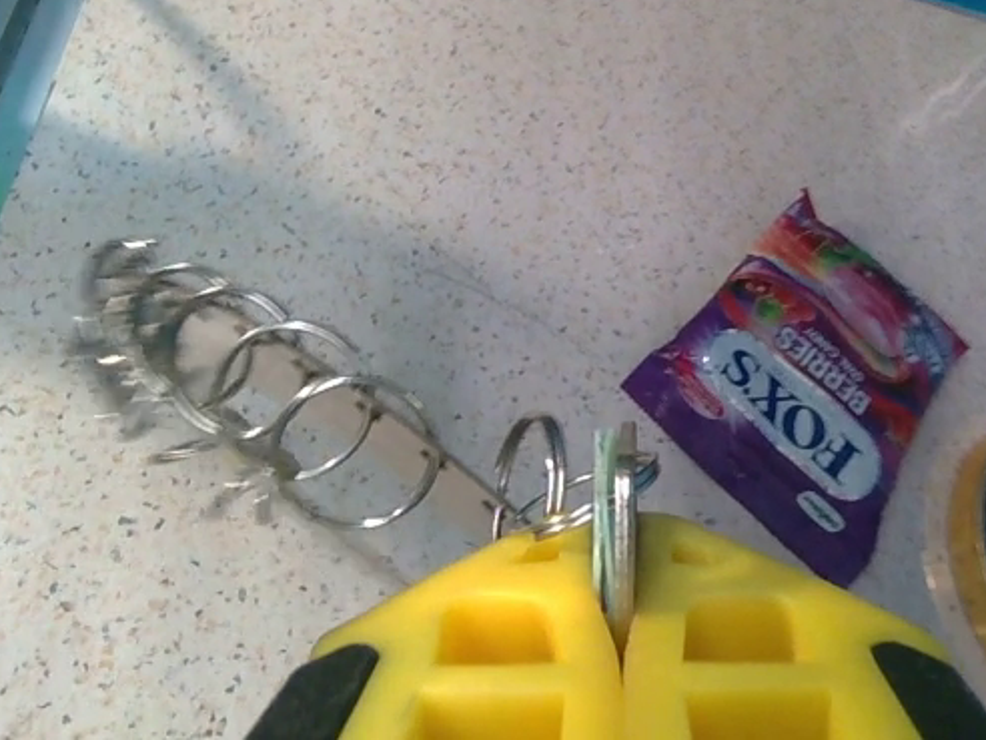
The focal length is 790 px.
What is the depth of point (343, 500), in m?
0.299
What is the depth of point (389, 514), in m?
0.302
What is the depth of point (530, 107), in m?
0.419
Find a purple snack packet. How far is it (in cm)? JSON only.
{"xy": [796, 388], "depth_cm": 36.5}
